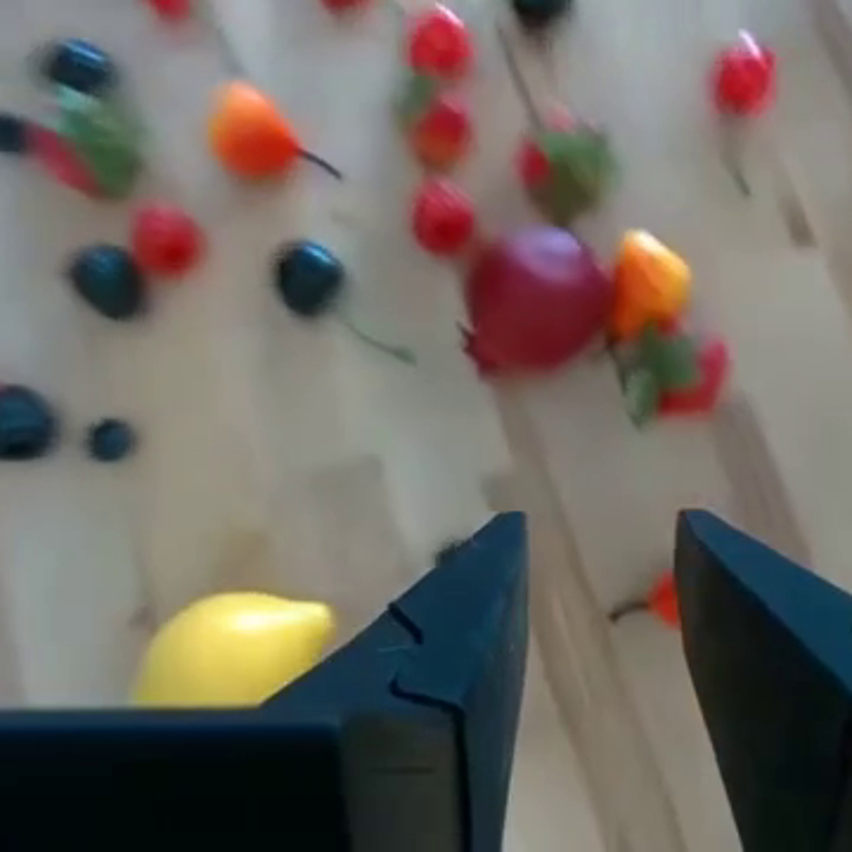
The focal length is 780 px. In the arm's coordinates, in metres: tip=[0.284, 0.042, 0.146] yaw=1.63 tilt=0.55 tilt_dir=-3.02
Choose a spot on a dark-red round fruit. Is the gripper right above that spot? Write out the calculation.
Dark-red round fruit: pixel (536, 299)
Spot straight below the gripper: (593, 562)
Gap right in the image ~ -0.017 m
Gap up in the image ~ 0.080 m
Image right, in the arm's axes = (cos(yaw), sin(yaw)) = (cos(1.63), sin(1.63)) = (-0.059, 0.998)
Image up, in the arm's axes = (-sin(yaw), cos(yaw)) = (-0.998, -0.059)
Move = gap right * image right + gap up * image up = -0.017 * (-0.059, 0.998) + 0.080 * (-0.998, -0.059) = (-0.079, -0.022) m
Goal = tip + move = (0.284, 0.042) + (-0.079, -0.022) = (0.205, 0.020) m
Distance to move = sqrt((-0.079)**2 + (-0.022)**2) = 0.082 m
Lined up (within 0.02 m)? 0.082 >= 0.02, so no
